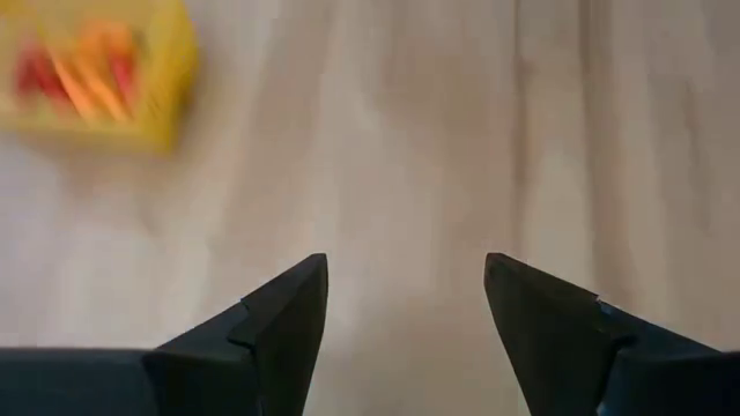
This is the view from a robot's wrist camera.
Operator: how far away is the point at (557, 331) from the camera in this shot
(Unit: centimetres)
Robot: 7.2cm
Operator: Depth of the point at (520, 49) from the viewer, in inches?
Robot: 10.9in
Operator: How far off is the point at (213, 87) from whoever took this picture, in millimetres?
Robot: 271mm
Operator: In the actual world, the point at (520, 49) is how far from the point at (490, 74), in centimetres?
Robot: 3.3cm
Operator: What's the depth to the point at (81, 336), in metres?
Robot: 0.219m
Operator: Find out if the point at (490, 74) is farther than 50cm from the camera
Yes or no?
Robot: No
